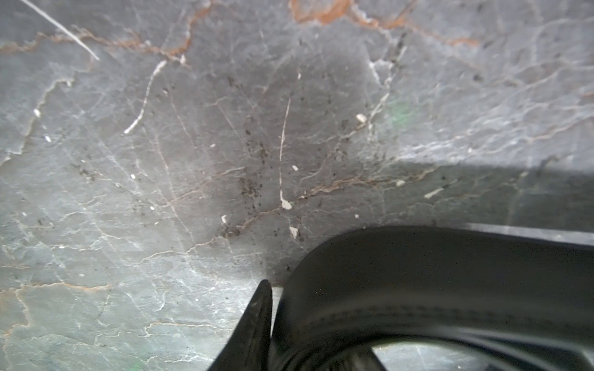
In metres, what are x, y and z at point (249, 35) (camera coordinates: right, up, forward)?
(-0.014, 0.040, 0.061)

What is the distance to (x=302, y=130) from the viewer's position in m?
0.069

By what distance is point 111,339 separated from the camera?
14.0 centimetres

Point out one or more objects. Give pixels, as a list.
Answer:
- curled belt (417,288)

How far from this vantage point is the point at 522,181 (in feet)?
0.214

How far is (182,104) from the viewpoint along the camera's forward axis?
0.236ft

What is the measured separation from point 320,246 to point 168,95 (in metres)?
0.076

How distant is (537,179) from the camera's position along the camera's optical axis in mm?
64

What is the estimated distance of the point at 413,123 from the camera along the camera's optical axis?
2.51 inches

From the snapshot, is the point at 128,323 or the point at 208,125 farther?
the point at 128,323

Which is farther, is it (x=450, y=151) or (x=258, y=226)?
(x=258, y=226)

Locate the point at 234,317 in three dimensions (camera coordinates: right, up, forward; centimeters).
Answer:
(-3.3, -7.0, 11.1)

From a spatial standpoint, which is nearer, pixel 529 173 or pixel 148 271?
pixel 529 173

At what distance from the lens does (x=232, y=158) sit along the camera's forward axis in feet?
0.252

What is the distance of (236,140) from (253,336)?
61 mm

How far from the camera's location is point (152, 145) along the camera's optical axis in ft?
0.261

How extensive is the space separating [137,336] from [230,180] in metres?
0.133

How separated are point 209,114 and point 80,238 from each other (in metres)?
0.099
